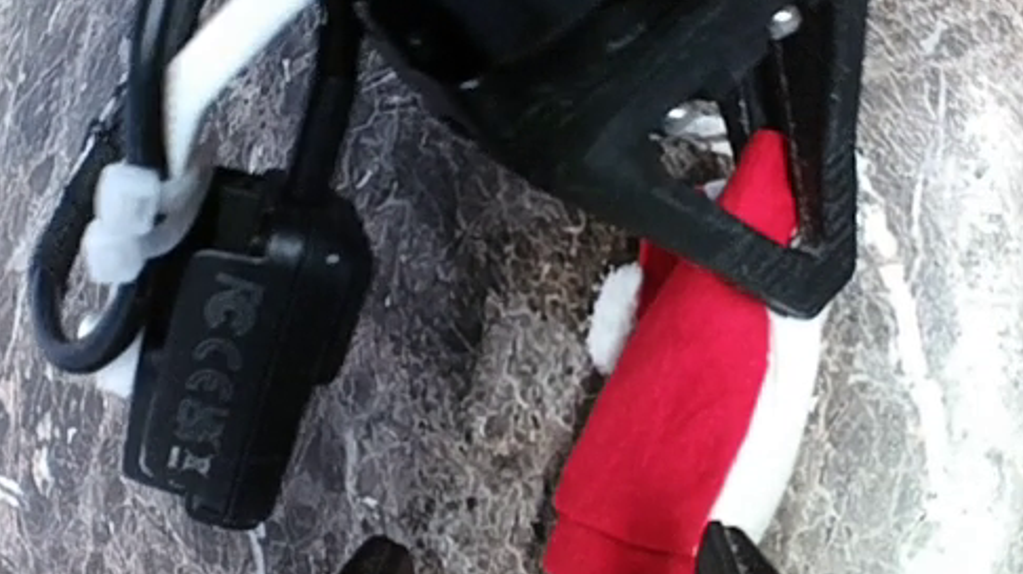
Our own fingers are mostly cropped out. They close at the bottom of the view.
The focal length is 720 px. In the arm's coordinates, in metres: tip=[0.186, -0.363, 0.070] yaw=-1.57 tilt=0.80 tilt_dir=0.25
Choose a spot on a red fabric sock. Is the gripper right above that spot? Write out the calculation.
Red fabric sock: at (666, 432)
Going straight down, the gripper lands at: (600, 535)
Error right in the image ~ 0.013 m
Error up in the image ~ 0.020 m
Image right, in the arm's axes = (cos(yaw), sin(yaw)) = (cos(-1.57), sin(-1.57)) = (0.001, -1.000)
Image up, in the arm's axes = (-sin(yaw), cos(yaw)) = (1.000, 0.001)
Move = error right * image right + error up * image up = 0.013 * (0.001, -1.000) + 0.020 * (1.000, 0.001) = (0.020, -0.013) m
Target = tip + move = (0.186, -0.363) + (0.020, -0.013) = (0.206, -0.376) m
Length of the move = sqrt(0.020**2 + (-0.013)**2) = 0.024 m
Lined up (within 0.02 m)? 0.024 >= 0.02, so no
